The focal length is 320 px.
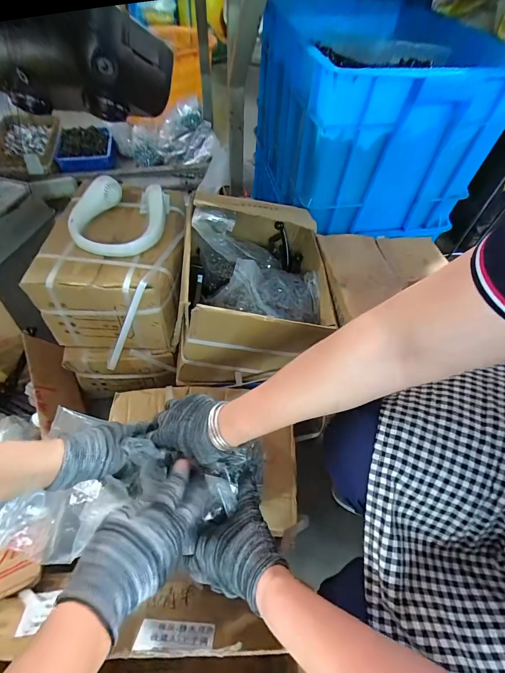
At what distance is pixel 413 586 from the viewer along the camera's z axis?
0.969ft

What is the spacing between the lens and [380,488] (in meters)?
0.31

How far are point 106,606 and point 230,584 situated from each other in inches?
5.37

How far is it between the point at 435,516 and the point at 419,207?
59.3 cm

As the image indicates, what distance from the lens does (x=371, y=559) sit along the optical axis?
0.31 metres

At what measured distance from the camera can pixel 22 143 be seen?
108.4cm

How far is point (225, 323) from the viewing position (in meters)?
0.47

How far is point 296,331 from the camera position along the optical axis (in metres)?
0.48

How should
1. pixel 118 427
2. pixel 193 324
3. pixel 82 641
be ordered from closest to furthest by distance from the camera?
1. pixel 82 641
2. pixel 118 427
3. pixel 193 324

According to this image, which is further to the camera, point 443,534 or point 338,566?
point 338,566

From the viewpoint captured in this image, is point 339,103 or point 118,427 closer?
point 118,427

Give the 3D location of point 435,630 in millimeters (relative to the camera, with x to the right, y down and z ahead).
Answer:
(157, 254, 275)

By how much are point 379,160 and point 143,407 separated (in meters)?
0.61

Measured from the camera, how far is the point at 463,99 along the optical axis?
491 mm

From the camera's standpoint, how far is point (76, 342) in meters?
0.62

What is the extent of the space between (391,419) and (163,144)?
1.47 m

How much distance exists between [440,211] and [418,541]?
0.64m

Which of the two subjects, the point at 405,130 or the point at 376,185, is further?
the point at 376,185

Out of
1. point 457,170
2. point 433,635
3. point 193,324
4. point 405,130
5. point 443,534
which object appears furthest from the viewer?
point 457,170

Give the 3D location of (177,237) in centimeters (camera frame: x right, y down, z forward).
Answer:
(-14.3, -19.0, 61.1)

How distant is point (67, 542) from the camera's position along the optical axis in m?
0.41

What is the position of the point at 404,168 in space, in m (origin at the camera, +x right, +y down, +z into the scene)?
(0.280, -0.310, 0.589)

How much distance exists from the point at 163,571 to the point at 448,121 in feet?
2.39
